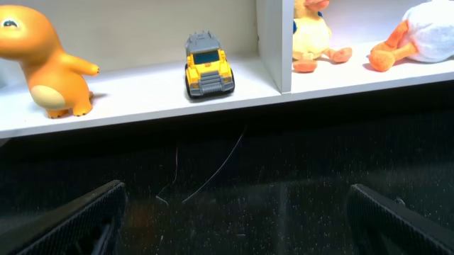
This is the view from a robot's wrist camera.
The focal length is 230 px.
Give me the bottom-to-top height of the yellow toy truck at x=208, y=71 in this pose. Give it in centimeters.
In this pose, the height of the yellow toy truck at x=208, y=71 is 7.1 centimeters.
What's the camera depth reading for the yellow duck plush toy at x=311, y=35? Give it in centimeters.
From the viewpoint of this photo, the yellow duck plush toy at x=311, y=35 is 34.7 centimeters away.
